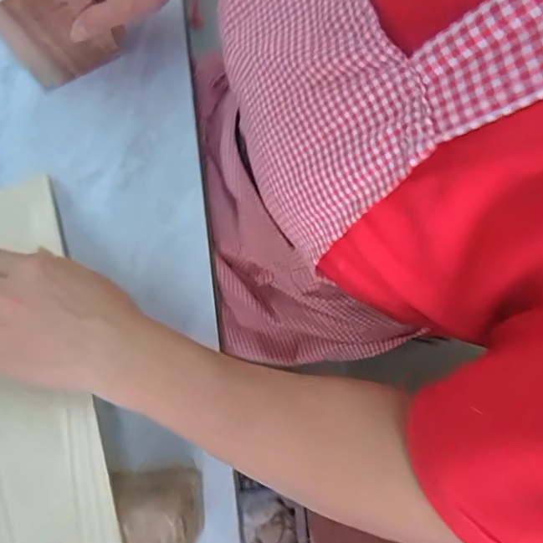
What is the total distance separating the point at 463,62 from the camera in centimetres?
14.7

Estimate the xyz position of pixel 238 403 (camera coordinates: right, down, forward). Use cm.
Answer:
(-2.0, 7.8, 28.7)

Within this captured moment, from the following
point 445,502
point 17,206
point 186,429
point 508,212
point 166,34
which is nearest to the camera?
point 508,212

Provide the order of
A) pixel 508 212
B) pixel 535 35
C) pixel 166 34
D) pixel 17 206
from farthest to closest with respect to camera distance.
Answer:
1. pixel 166 34
2. pixel 17 206
3. pixel 508 212
4. pixel 535 35

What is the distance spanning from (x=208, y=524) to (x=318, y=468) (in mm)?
185

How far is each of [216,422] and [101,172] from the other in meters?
0.28

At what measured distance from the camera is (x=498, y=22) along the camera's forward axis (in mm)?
135

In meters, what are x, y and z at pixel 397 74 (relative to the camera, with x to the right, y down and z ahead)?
(0.045, -0.071, 0.166)

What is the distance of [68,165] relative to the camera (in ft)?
1.45

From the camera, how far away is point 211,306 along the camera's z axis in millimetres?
426

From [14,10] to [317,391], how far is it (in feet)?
1.23

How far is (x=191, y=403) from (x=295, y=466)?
70 mm

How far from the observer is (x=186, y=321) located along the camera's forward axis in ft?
1.39

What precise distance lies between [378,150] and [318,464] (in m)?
0.18

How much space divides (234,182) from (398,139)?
29.4cm

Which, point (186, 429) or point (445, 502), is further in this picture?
point (186, 429)

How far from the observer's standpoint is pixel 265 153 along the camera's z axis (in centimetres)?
28.8

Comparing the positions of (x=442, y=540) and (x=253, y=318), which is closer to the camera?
(x=442, y=540)

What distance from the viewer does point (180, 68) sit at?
0.46m

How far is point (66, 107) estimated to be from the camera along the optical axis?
17.58 inches

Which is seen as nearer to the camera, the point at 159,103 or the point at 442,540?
the point at 442,540

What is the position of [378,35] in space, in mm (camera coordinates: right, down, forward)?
(39, -87, 169)

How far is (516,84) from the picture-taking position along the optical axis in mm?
135
